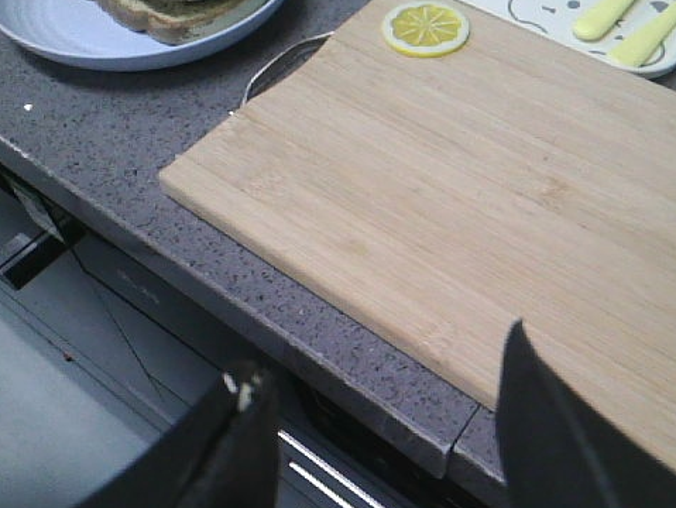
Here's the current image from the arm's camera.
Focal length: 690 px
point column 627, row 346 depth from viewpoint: 320 mm
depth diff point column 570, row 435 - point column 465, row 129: -319 mm
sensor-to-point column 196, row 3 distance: 468 mm
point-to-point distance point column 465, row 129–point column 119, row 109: 221 mm
